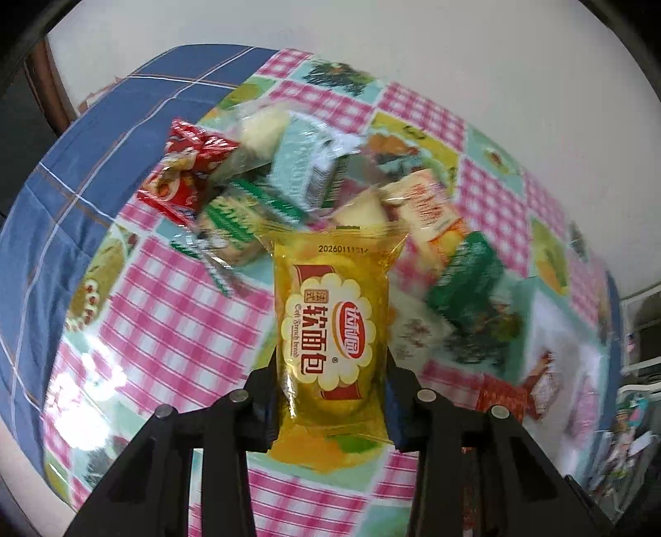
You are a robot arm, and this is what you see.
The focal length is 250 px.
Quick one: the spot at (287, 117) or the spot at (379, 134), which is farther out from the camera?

spot at (379, 134)

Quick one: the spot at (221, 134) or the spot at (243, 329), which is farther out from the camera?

spot at (221, 134)

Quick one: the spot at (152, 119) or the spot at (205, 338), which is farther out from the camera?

spot at (152, 119)

